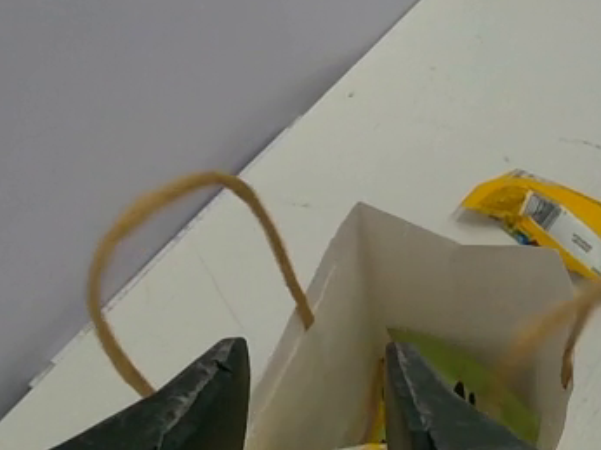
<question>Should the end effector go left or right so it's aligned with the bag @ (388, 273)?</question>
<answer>right</answer>
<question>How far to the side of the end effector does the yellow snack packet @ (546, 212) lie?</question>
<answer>151 mm to the right</answer>
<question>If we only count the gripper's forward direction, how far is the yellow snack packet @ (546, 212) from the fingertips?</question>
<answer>around 260 mm</answer>
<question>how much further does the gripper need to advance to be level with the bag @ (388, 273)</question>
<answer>around 96 mm</answer>
